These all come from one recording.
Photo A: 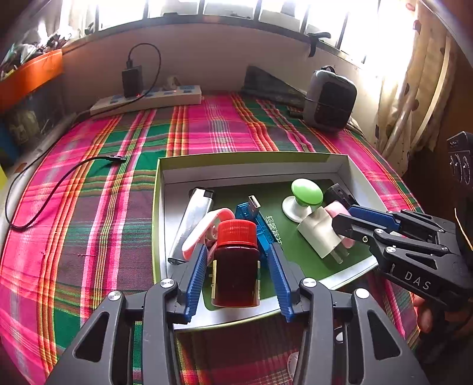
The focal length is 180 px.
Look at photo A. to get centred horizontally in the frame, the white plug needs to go left.
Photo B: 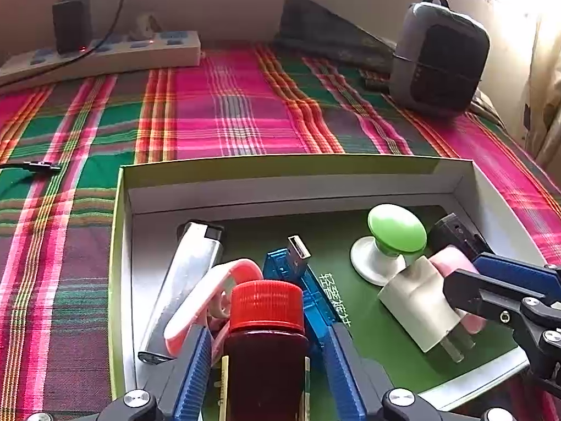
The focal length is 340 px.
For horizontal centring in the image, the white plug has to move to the left.
